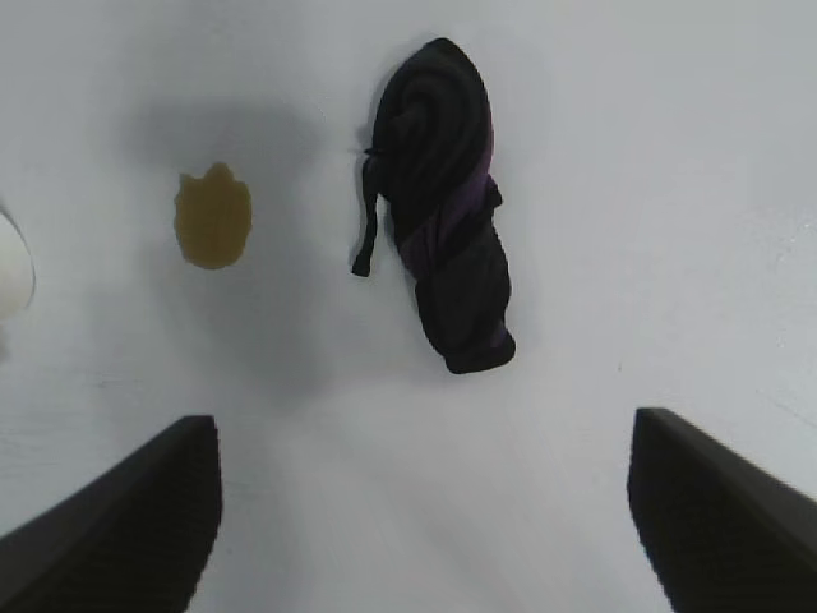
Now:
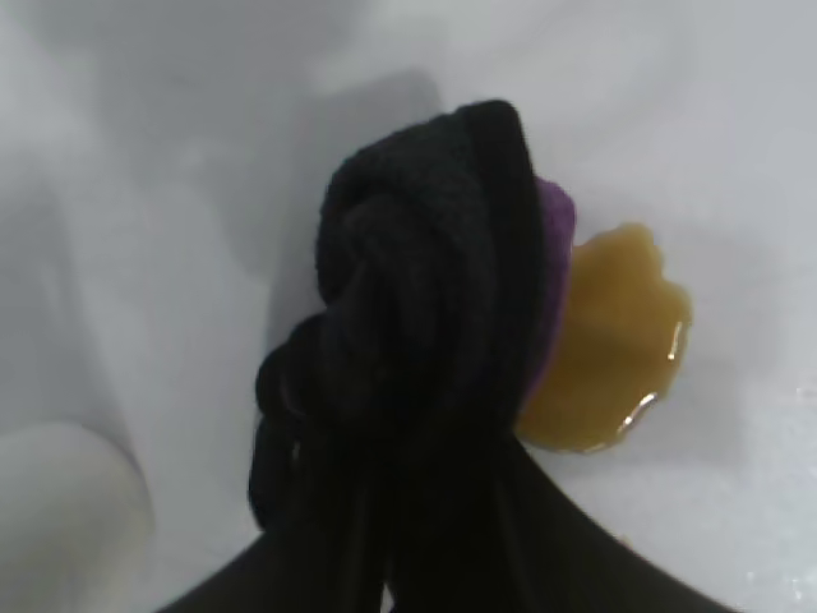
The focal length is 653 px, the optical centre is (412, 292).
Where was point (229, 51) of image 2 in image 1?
[65, 110]
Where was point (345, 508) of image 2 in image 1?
on the gripper
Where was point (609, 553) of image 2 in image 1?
on the gripper
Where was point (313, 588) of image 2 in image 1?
on the gripper
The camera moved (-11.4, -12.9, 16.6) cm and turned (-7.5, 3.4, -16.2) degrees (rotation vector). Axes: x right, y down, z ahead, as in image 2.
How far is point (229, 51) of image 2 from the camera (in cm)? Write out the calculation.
In image 1: (65, 110)
Lens distortion: small
Without the rotation = (65, 110) rotated by (7.5, -3.4, 16.2) degrees = (76, -99)
Parallax in x = 76 - 229 = -153 px
Pixels from centre = 76 - 412 = -336 px
Depth = (focal length · move right - pixels from centre · move ahead) / parallax = (653 · (-11.4) - (-336) · 16.6) / (-153) = (-7444.2 - (-5577.6)) / (-153) = -1866.6 / (-153) = 12.2 cm
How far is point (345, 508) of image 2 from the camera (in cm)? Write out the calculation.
In image 1: it moves with the camera, so can't triangulate
Estimated depth ≈ 8.5 cm
